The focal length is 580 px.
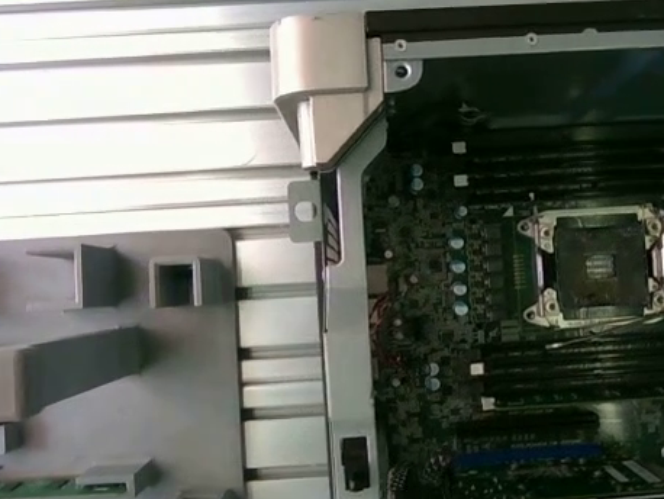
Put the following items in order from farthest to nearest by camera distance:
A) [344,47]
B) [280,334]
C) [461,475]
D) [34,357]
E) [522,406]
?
[280,334] > [522,406] > [461,475] > [34,357] > [344,47]

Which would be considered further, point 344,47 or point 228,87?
point 228,87

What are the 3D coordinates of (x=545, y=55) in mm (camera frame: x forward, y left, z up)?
(218, -83, 75)

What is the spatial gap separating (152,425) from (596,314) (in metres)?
0.294

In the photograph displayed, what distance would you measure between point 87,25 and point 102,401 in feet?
0.822

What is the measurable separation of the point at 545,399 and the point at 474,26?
23.7cm

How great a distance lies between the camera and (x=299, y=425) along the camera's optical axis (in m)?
0.378

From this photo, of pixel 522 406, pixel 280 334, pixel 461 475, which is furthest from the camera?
pixel 280 334

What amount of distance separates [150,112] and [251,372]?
0.186 m

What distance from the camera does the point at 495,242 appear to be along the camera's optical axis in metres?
0.352

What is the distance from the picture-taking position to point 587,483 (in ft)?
0.960

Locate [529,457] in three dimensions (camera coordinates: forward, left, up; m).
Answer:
(0.342, -0.122, -0.129)

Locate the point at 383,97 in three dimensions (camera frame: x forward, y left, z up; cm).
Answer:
(21.9, -2.0, 5.7)

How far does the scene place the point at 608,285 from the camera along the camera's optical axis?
349mm

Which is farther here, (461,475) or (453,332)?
(453,332)

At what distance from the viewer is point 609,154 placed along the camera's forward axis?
13.93 inches

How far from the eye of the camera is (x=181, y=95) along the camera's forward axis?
0.396 meters

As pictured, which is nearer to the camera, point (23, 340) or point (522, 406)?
point (522, 406)

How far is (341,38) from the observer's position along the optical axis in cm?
21.7

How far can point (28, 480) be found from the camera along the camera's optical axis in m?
0.378

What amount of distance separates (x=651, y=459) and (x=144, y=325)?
0.338 m

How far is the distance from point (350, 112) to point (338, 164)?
0.022 meters

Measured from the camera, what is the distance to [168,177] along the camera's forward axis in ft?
1.293
